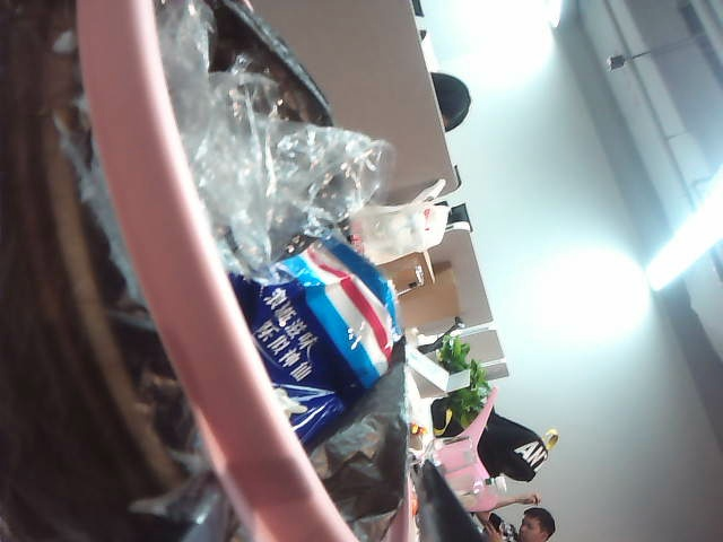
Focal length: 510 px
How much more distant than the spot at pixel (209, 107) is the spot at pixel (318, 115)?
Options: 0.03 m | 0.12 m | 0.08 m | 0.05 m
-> 0.12 m
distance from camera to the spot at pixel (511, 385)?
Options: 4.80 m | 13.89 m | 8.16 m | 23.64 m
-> 4.80 m
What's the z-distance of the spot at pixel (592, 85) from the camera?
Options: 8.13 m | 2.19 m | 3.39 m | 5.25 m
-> 5.25 m
